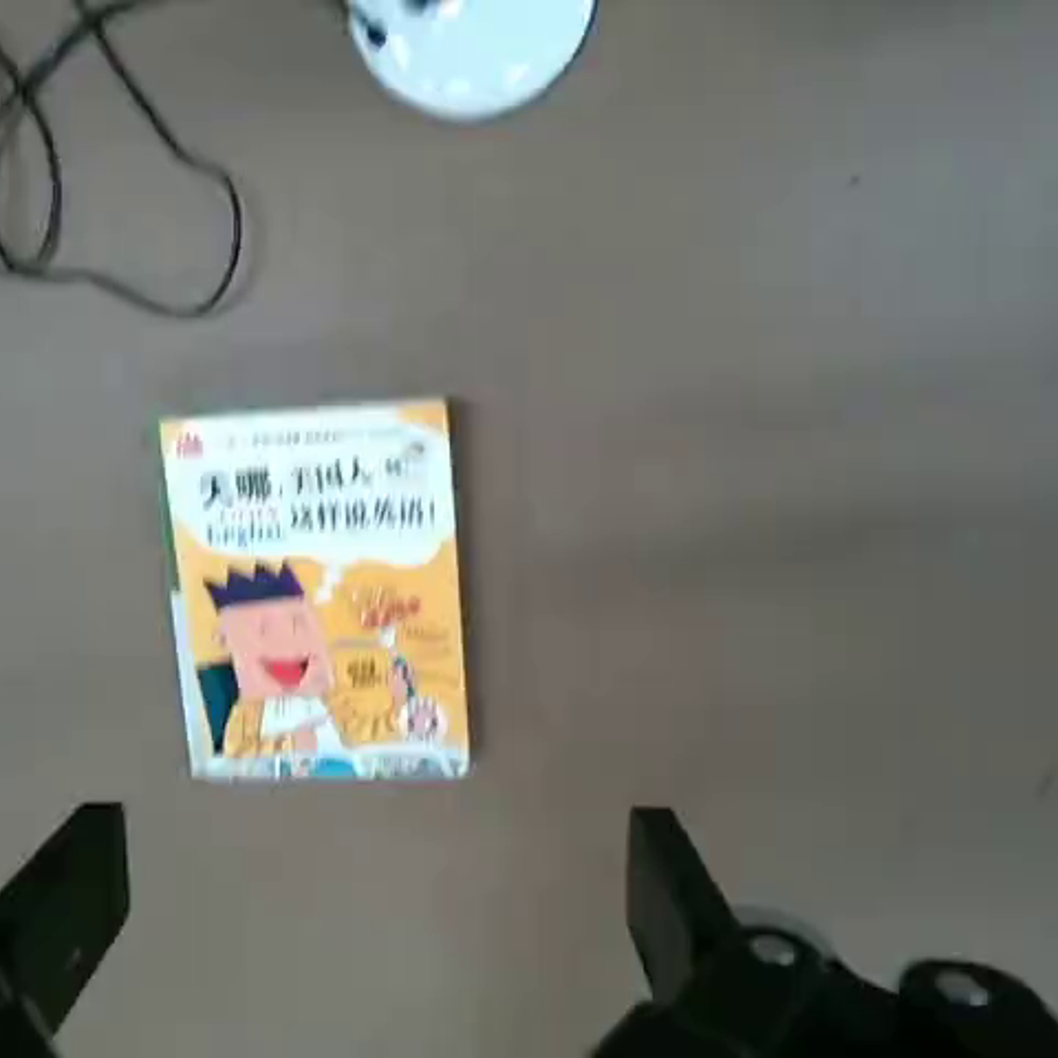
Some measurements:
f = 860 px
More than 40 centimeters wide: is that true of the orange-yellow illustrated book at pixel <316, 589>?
no

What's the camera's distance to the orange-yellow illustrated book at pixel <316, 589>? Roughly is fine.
roughly 53 centimeters

